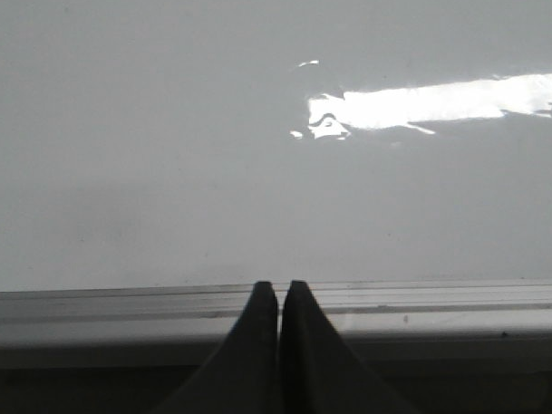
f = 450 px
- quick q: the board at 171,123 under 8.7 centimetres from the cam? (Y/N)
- N
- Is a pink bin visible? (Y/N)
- N
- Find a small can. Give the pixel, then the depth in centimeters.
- I don't see the small can anywhere in the frame.
